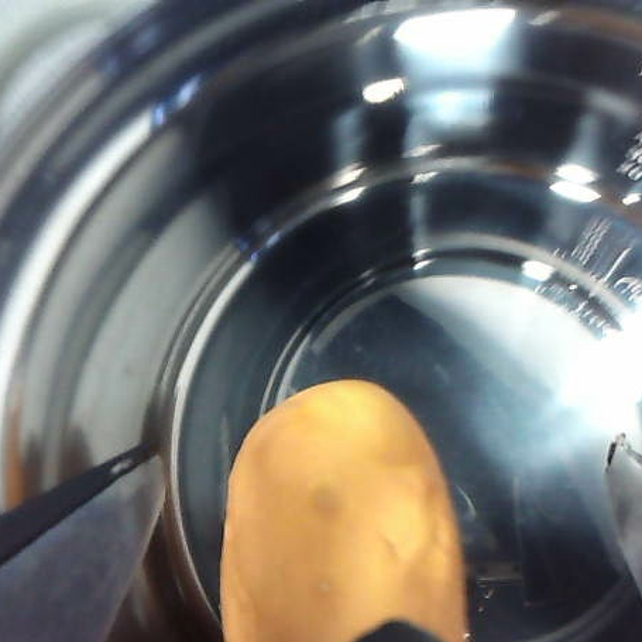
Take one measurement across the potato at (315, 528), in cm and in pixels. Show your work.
Actual size ~ 5.5 cm
Edges: (225, 528), (459, 528)
Size in the image = 459 - 225 = 234 px
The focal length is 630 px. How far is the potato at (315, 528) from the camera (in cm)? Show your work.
Distance from the camera = focal length * actual size / size in the image = 630 * 5.5 / 234 = 14.8 cm
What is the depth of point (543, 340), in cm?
23.9
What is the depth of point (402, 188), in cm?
22.5
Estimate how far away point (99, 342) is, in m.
0.175
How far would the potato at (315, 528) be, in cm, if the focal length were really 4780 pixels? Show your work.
Distance from the camera = focal length * actual size / size in the image = 4780 * 5.5 / 234 = 112.4 cm
